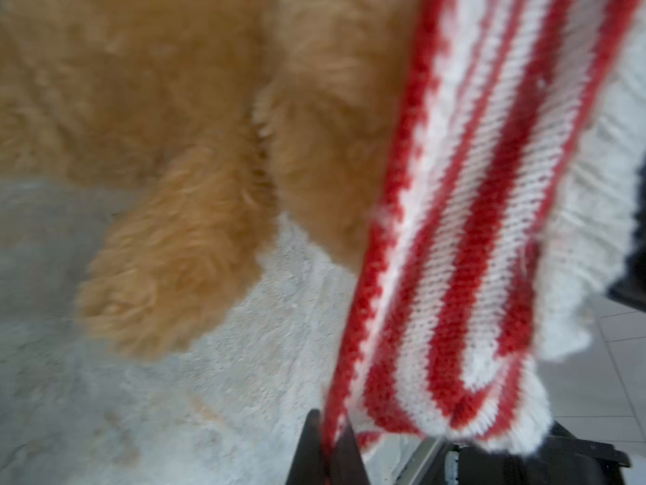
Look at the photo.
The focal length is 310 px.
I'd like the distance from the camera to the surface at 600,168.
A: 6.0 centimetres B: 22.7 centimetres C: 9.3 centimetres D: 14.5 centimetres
A

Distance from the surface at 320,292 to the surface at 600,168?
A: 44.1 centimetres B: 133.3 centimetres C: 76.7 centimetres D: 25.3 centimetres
D

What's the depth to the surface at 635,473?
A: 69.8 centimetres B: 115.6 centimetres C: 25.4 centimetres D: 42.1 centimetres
C

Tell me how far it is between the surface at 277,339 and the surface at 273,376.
2.6 centimetres

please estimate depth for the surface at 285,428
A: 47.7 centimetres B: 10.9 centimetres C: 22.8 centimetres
C

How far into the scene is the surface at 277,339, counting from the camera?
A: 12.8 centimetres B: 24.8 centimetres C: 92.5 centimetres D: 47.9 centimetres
B

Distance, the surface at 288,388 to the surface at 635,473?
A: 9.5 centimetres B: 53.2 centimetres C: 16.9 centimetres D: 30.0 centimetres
D

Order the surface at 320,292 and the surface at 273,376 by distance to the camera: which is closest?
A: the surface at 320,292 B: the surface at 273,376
B

